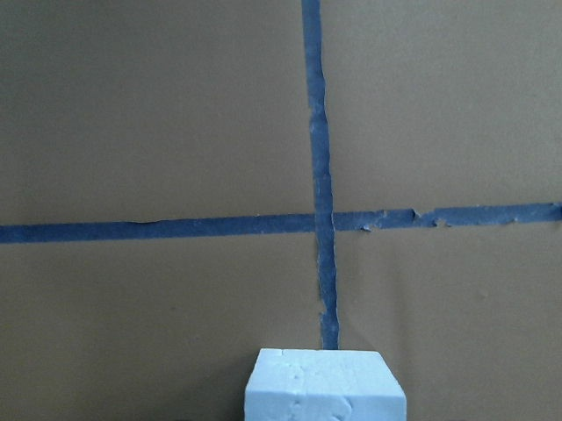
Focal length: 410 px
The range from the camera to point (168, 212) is 0.217 m.
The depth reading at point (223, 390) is 0.210 m.
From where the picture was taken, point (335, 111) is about 0.217 m away.
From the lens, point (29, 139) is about 0.221 m away.
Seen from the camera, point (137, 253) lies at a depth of 0.216 m.
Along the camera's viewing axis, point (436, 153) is 0.215 m out.
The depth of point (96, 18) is 0.223 m.
